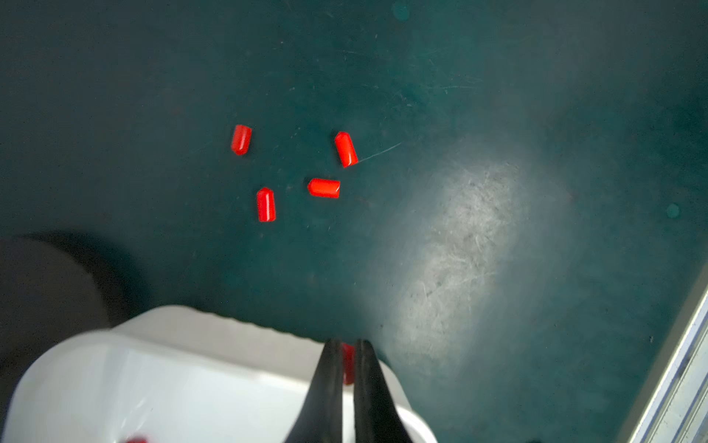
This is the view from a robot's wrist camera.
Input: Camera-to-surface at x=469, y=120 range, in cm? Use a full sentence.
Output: The image puts the surface at x=469, y=120 at a depth of 19.8 cm.
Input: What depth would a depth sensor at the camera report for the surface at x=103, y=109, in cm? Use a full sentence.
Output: In camera coordinates, the surface at x=103, y=109 has a depth of 17.6 cm.
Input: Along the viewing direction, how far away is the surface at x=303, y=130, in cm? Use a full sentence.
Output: The image puts the surface at x=303, y=130 at a depth of 18.8 cm.
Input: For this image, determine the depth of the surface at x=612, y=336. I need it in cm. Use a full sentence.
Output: Along the camera's viewing axis, the surface at x=612, y=336 is 22.3 cm out.
